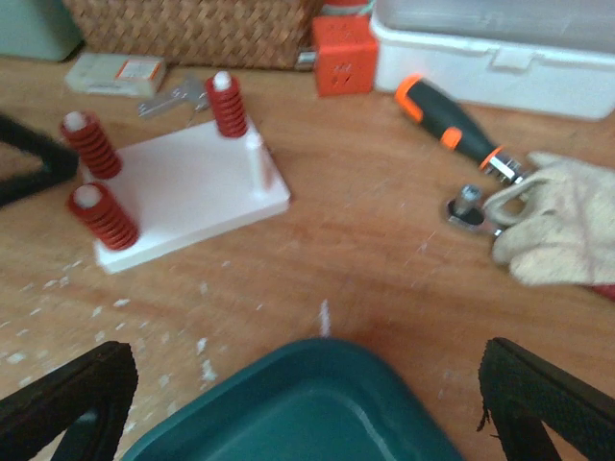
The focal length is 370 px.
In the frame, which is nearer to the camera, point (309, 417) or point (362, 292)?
point (309, 417)

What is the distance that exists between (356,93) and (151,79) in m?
0.224

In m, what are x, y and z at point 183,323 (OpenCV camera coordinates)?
(-0.090, 0.070, 0.275)

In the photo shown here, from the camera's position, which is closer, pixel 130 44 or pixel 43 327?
pixel 43 327

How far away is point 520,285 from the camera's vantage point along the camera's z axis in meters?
0.291

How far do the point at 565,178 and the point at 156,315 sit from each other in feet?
1.098

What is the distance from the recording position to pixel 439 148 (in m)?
0.369

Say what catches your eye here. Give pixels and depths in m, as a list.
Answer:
- orange cube [344,40]: 0.365 m
- plate [192,187]: 0.324 m
- orange-handled screwdriver [453,125]: 0.346 m
- cloth glove [561,221]: 0.270 m
- metal fitting [468,207]: 0.302 m
- teal tray [316,408]: 0.241 m

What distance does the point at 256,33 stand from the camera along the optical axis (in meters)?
0.384

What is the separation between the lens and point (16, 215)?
327 millimetres

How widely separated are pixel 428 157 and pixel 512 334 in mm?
176

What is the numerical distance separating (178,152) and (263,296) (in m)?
0.162

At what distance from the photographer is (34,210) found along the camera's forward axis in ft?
1.084

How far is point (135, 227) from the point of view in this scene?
0.299 m

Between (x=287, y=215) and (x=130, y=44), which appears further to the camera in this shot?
(x=130, y=44)

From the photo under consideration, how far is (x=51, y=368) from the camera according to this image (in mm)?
258

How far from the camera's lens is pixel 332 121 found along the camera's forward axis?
15.35 inches

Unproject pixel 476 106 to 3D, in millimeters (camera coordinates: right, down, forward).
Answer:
(186, -133, 402)
